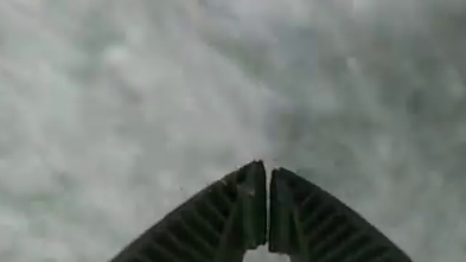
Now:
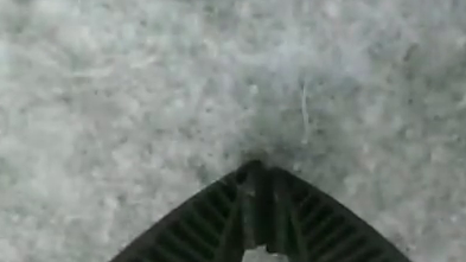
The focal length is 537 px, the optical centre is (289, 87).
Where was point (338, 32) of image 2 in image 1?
[356, 80]
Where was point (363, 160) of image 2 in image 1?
[373, 185]
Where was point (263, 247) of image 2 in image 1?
moved
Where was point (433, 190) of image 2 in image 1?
[432, 211]
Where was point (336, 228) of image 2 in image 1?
on the gripper
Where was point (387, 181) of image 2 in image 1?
[393, 203]
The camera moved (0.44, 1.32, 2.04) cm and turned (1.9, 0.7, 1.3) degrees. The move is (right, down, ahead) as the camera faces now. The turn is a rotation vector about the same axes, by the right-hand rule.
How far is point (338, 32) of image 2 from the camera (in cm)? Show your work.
Match in image 1: (356, 80)
Lens distortion: small
With the camera's turn undone = (356, 80) rotated by (-1.9, -0.7, -1.3) degrees = (349, 96)
Disparity in y = 96 − 32 = 64 px
Pixels from centre = 96 − 87 = 9 px
Depth = (focal length × move down − pixels from centre × move ahead) ÷ disparity = (537 × 1.32 − 9 × 2.04) ÷ 64 = (708.84 − 18.36) ÷ 64 = 690.48 ÷ 64 = 10.8 cm
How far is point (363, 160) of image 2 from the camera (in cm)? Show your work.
Match in image 1: (373, 185)
Lens distortion: small
With the camera's turn undone = (373, 185) rotated by (-1.9, -0.7, -1.3) degrees = (369, 201)
Disparity in y = 201 − 160 = 41 px
Pixels from centre = 201 − 87 = 114 px
Depth = (focal length × move down − pixels from centre × move ahead) ÷ disparity = (537 × 1.32 − 114 × 2.04) ÷ 41 = (708.84 − 232.56) ÷ 41 = 476.28 ÷ 41 = 11.6 cm
